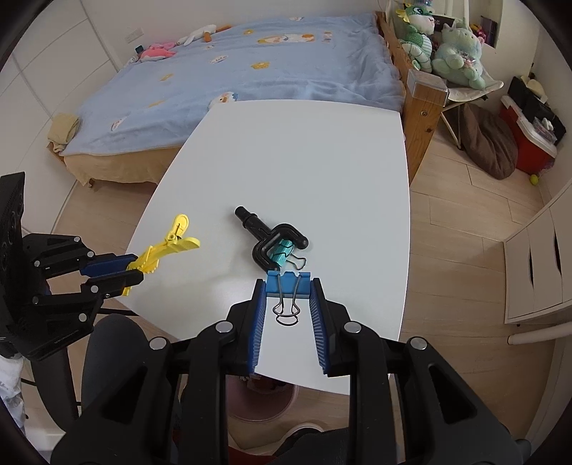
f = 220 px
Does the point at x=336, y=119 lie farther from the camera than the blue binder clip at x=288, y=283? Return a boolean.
True
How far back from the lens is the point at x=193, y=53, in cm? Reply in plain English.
The depth is 88.8 cm.
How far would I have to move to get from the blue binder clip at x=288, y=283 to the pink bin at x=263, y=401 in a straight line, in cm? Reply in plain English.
Somewhere around 56.4 cm.
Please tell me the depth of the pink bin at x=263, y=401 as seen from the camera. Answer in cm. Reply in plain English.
Estimated at 47.2 cm.
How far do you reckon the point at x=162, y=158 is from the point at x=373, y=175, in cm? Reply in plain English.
roughly 63.9 cm
